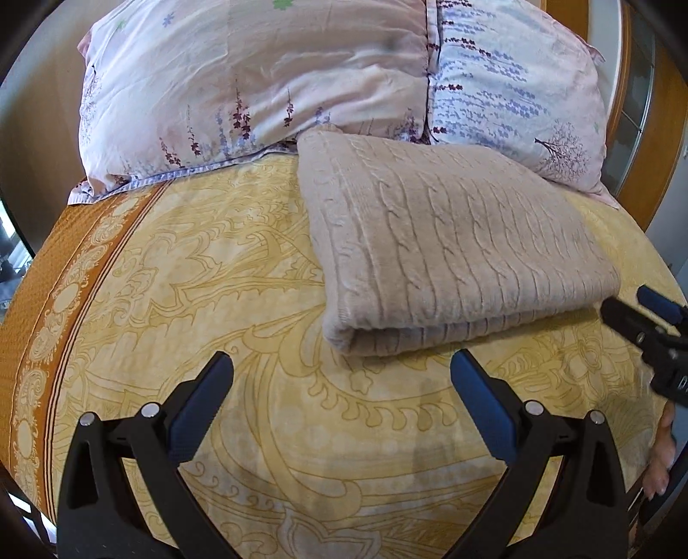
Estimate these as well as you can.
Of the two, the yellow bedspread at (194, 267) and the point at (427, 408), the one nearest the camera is the point at (427, 408).
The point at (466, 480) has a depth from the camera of 3.4 inches.
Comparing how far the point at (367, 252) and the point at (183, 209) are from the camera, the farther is the point at (183, 209).
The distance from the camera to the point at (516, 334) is 5.6 inches.
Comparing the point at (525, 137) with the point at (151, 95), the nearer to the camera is the point at (151, 95).
